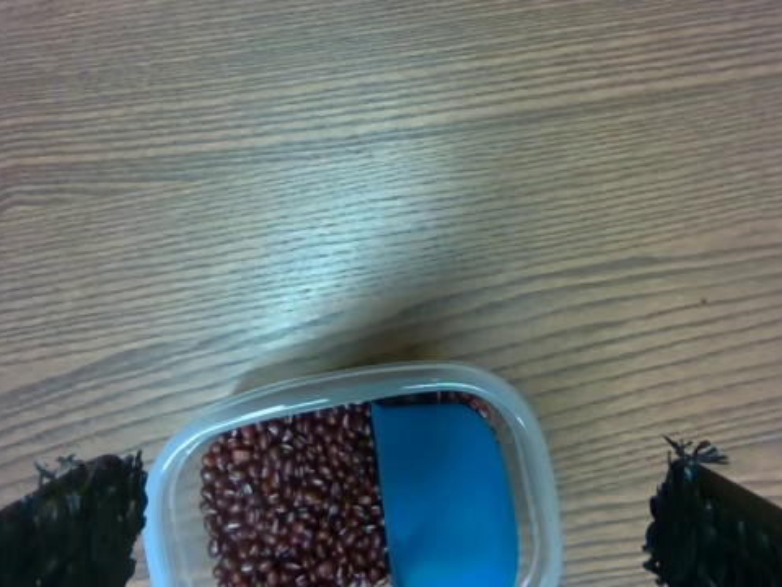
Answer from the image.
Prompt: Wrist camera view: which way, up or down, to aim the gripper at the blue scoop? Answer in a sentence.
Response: Pointing the TCP at the blue scoop means moving it in the image down.

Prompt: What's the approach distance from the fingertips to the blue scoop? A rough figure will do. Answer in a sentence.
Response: The approach depth from the fingertips to the blue scoop is about 7 cm.

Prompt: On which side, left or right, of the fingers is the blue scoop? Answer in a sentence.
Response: The lateral correction needed for the blue scoop is to the right.

